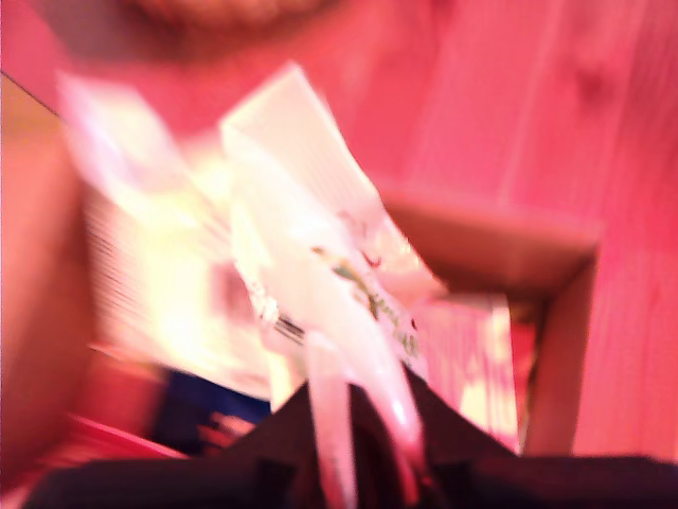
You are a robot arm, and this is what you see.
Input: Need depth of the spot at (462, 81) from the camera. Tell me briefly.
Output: The spot at (462, 81) sits about 10in away.
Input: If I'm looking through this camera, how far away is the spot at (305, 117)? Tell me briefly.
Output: It's roughly 5in from the lens.
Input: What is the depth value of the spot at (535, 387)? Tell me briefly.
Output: Close to 8in.
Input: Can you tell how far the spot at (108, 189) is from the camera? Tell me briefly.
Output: Depth: 6in.
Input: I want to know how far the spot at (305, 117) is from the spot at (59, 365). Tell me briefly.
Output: About 6in.
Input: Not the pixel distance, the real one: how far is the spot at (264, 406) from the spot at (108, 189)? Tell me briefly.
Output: 4in or so.
